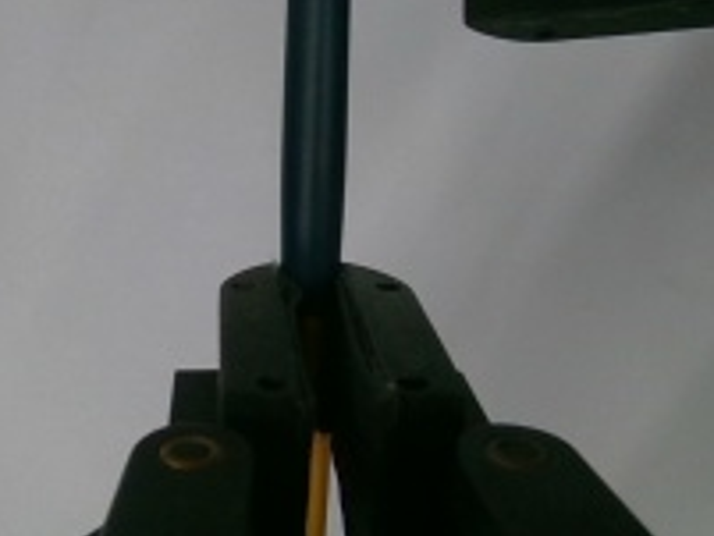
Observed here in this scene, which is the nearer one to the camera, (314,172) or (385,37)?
(314,172)

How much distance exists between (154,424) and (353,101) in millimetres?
138

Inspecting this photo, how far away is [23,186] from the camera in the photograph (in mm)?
267

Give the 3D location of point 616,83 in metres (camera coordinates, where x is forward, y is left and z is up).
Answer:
(0.265, -0.081, 0.059)

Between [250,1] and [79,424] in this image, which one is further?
[79,424]

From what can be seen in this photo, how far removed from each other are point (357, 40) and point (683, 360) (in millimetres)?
154

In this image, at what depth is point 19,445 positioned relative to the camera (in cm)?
28.3

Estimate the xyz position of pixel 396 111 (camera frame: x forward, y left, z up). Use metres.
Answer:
(0.265, -0.012, 0.052)

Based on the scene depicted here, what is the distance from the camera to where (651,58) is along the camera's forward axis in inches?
10.38

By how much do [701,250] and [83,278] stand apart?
21.2cm

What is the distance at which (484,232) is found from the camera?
0.272 metres

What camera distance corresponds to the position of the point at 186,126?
265mm

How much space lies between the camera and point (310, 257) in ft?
0.297

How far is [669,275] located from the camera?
0.275 metres

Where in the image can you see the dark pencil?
(317, 58)

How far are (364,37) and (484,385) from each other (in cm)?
12.7

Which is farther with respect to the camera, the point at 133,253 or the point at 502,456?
the point at 133,253

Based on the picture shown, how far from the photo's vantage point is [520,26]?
0.116 m
